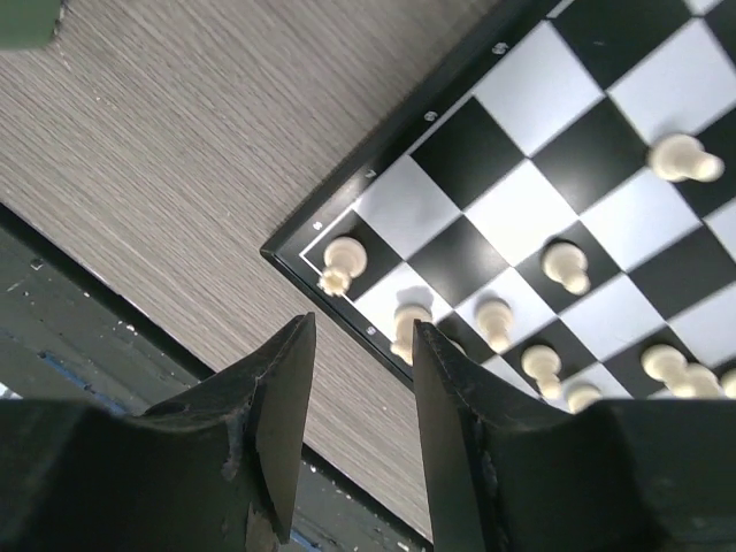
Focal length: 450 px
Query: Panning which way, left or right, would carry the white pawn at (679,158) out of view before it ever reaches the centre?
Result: Left
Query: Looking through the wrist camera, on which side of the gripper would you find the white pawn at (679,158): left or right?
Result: Right
